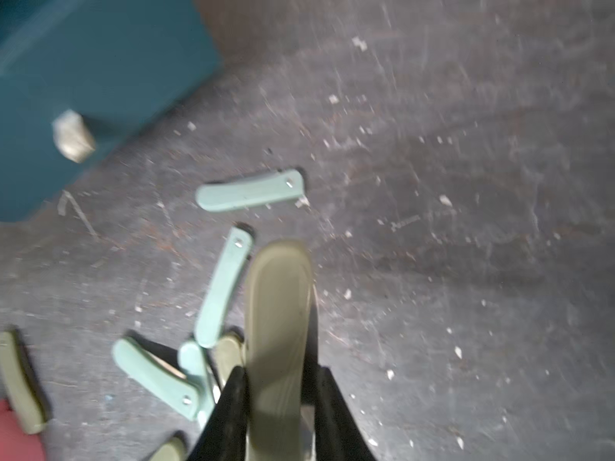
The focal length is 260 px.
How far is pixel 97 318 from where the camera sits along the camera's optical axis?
9.05 inches

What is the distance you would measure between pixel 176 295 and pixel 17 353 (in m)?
0.18

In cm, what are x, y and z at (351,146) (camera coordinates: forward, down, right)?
(22.3, -6.7, 3.6)

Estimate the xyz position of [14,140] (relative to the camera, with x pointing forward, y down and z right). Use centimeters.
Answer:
(11.9, -4.3, -15.0)

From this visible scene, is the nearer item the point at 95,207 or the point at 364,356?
the point at 364,356

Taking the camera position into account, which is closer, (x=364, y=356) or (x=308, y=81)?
(x=364, y=356)

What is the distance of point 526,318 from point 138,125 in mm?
291

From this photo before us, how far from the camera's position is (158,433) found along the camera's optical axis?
212 mm

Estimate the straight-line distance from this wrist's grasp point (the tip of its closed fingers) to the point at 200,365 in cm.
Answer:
14.8

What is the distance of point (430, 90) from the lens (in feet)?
0.73

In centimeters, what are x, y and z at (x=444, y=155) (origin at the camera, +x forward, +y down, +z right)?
(21.4, -5.5, 10.7)

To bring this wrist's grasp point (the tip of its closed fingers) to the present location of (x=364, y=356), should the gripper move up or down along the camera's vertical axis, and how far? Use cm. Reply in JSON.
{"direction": "down", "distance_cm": 3.9}

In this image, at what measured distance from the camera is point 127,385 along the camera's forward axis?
0.22 metres

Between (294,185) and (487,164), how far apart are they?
14.9 cm

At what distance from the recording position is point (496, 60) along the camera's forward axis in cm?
21.9

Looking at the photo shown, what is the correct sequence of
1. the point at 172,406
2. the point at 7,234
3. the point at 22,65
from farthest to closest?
the point at 7,234 → the point at 172,406 → the point at 22,65

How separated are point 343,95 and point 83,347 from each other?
0.32 metres

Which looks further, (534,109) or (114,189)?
(114,189)

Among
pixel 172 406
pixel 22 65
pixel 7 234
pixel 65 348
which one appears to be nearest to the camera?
pixel 22 65

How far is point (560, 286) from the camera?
19.6 centimetres

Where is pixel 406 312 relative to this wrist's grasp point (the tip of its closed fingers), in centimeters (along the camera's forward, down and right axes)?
(10.9, 0.7, 8.2)

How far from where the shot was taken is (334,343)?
0.21 meters

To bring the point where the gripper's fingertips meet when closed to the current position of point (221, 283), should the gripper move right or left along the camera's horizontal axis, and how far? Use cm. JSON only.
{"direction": "left", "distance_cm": 6.5}

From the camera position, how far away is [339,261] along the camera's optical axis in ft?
0.70

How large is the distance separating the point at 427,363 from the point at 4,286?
0.41 m

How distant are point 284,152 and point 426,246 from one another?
13.7cm

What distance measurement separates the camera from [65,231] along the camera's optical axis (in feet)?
0.80
